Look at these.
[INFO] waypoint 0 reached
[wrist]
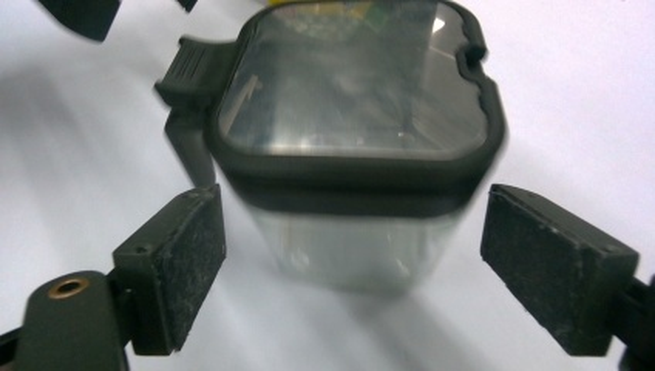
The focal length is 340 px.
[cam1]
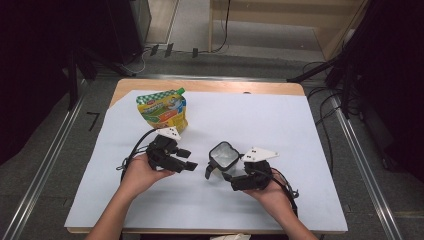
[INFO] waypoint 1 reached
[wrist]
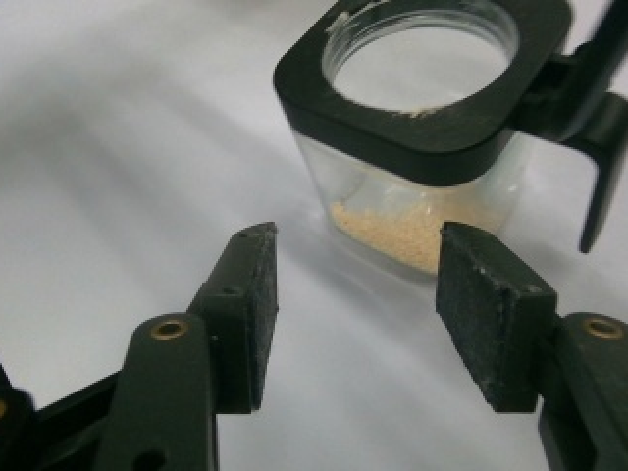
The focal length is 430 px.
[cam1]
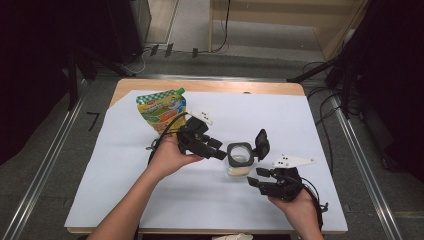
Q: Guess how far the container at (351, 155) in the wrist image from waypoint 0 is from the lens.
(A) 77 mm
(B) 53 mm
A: (A)
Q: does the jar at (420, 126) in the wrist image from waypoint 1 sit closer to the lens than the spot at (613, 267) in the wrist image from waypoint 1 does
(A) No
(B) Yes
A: (B)
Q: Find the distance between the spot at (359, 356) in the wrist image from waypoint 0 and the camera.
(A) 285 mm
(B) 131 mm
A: (B)
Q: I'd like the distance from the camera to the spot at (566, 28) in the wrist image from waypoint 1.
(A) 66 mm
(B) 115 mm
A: (B)
